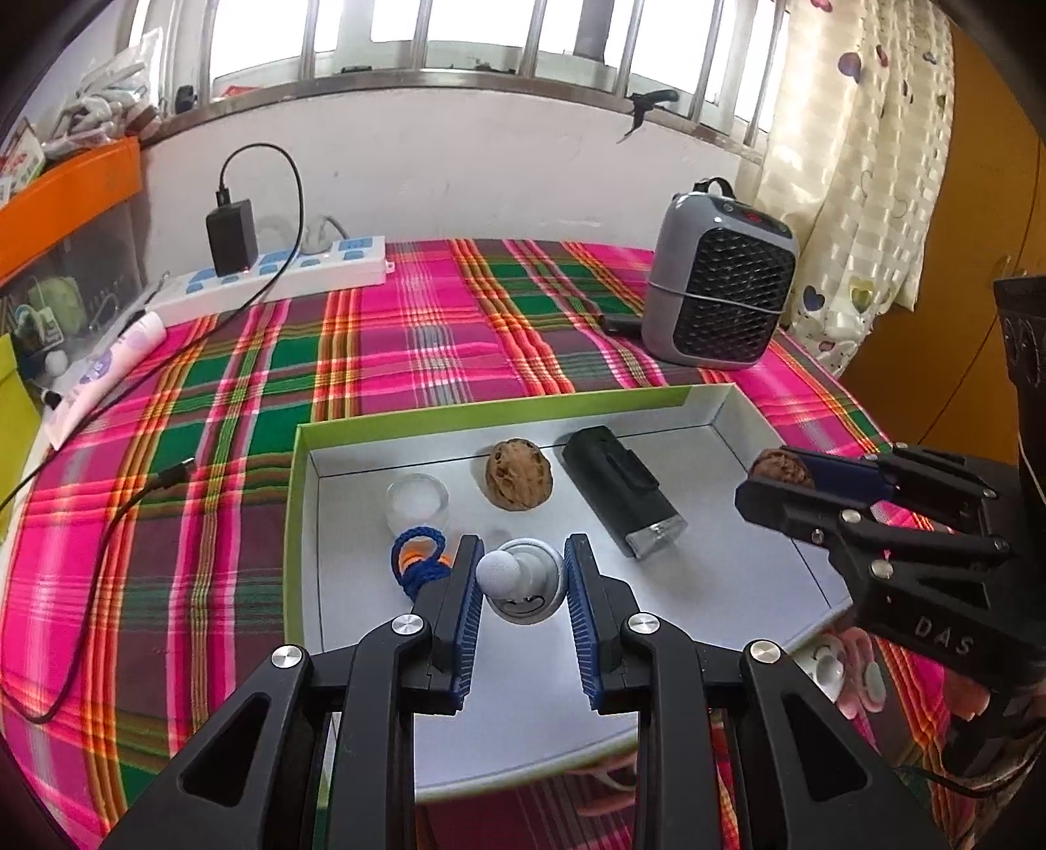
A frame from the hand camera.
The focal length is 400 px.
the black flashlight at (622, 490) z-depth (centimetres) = 17.2
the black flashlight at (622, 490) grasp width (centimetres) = 3.2
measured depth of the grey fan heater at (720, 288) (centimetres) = 23.5
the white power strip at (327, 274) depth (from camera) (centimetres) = 30.0
